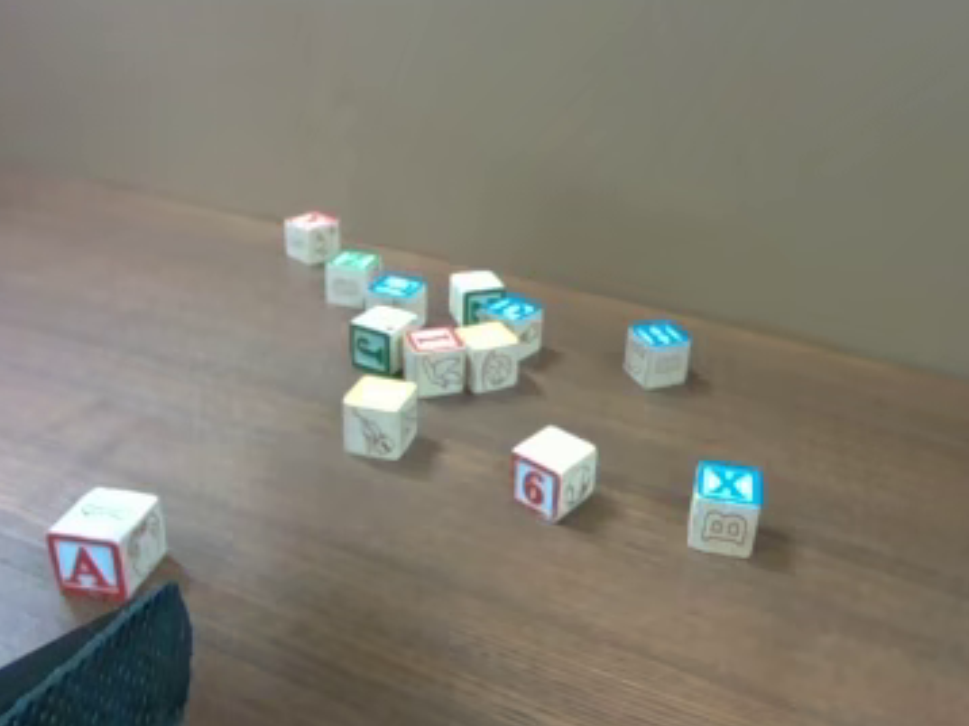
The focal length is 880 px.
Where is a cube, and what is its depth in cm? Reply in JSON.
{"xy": [109, 535], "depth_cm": 33.4}
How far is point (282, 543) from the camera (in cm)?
38.3
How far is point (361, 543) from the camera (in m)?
0.390
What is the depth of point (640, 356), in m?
0.546
